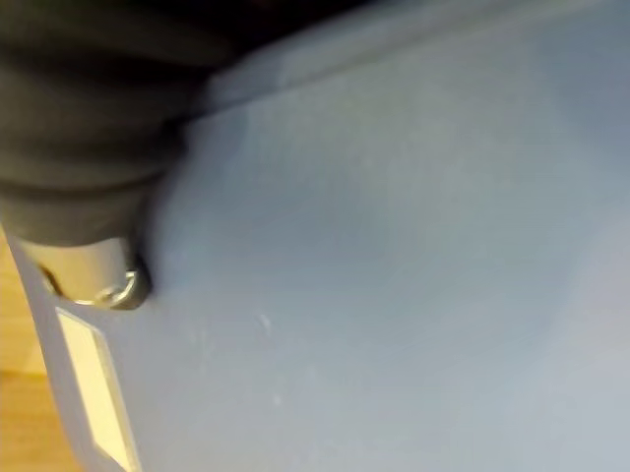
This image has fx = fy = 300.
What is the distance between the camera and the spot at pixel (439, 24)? About 10.0 centimetres
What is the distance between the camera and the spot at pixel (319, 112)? About 11.2 centimetres
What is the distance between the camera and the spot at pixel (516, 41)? About 9.3 centimetres
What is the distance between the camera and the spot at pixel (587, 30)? About 7.0 centimetres
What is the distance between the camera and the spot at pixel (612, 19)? About 7.3 centimetres
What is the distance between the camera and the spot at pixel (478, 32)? About 9.7 centimetres
